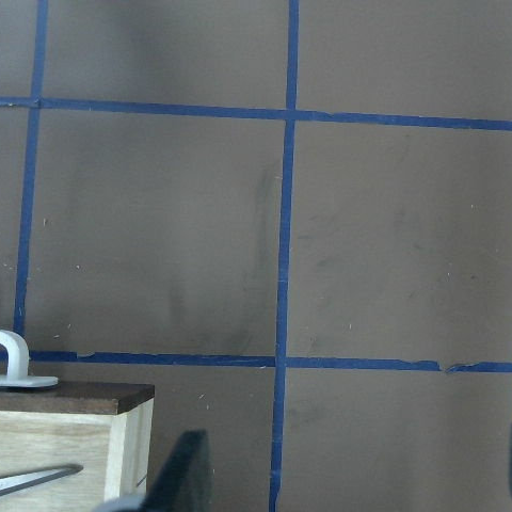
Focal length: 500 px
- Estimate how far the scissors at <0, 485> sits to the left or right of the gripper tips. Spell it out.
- Left nine inches
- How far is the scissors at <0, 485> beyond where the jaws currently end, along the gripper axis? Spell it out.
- Six inches
